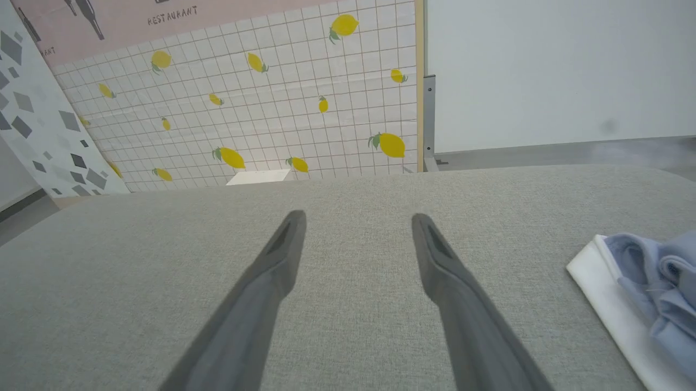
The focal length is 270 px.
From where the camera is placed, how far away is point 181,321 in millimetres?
227

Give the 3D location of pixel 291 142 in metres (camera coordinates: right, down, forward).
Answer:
(-0.201, -0.187, 0.935)

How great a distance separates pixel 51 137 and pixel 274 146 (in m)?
0.999

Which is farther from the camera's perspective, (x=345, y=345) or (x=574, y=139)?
(x=574, y=139)

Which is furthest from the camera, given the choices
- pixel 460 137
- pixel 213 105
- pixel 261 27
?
pixel 460 137

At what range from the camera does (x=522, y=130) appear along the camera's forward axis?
0.966 meters

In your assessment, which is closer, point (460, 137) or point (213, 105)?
point (213, 105)

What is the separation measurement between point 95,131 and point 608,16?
5.962 ft

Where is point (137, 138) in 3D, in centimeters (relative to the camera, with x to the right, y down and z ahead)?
(-82.3, -22.1, 101.9)

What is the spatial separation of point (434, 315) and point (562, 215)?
187mm

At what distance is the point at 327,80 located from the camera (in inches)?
31.69

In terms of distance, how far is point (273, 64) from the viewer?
2.628 feet

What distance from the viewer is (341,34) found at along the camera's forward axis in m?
0.734

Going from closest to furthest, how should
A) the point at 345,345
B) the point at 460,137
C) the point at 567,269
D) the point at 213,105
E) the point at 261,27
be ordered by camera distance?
the point at 345,345, the point at 567,269, the point at 261,27, the point at 213,105, the point at 460,137

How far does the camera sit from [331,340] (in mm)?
194

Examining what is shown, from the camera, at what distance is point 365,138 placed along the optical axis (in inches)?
34.98

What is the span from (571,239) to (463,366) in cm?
25.5

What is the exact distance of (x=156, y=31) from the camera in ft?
2.614

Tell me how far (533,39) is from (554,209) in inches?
31.87

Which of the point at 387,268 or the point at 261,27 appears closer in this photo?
the point at 387,268

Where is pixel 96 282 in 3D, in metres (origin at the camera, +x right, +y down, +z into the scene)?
(-0.278, 0.096, 0.284)

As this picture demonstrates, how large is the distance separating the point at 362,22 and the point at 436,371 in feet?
2.600

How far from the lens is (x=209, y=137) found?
0.969m
